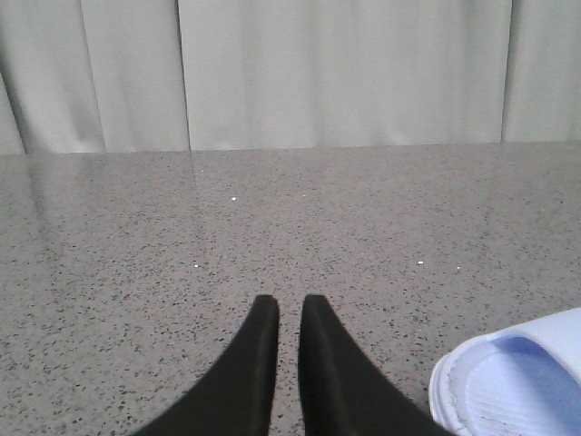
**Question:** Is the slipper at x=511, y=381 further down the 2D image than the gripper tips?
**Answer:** yes

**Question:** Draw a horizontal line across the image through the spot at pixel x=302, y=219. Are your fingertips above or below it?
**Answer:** below

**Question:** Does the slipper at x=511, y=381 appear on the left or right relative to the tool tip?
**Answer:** right

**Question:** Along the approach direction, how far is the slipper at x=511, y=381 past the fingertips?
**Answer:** ~0.06m

